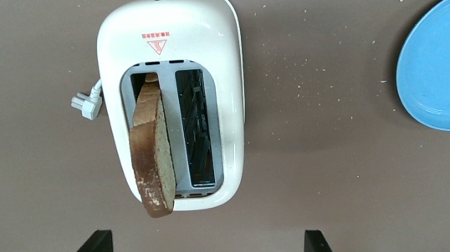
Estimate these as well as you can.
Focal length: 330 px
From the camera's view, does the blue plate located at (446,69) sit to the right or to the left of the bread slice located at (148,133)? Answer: right
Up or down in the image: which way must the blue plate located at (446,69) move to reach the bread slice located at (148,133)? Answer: down
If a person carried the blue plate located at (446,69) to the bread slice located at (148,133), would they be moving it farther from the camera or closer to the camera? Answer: closer
